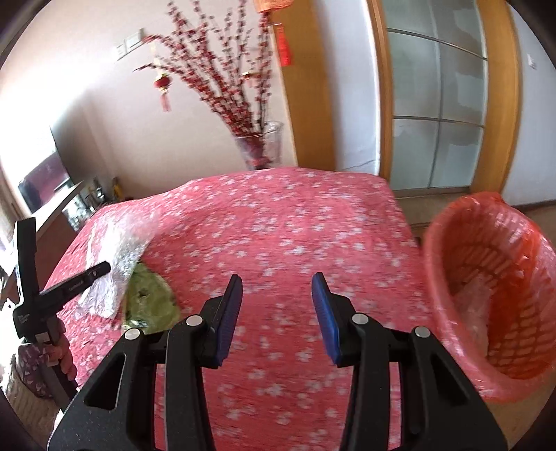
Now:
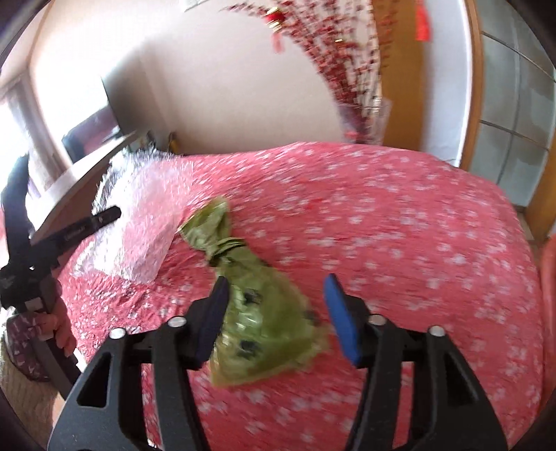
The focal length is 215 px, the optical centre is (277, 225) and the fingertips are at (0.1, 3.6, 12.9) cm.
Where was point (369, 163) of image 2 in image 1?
[239, 187]
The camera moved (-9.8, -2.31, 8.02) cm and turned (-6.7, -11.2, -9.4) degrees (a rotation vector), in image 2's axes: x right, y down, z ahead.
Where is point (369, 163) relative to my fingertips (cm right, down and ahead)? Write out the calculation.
Same point in image 1: (239, 187)
Lens distortion: too large to triangulate
Estimated depth ≈ 24.4 cm
Right of the camera ≈ 11.5 cm
Down from the camera ≈ -7.8 cm
From the fingertips = (right, down, depth) - fingertips = (11.5, -7.8, 24.4) - (0.1, 3.6, 12.9) = (11.4, -11.4, 11.5) cm
Between the fingers? no
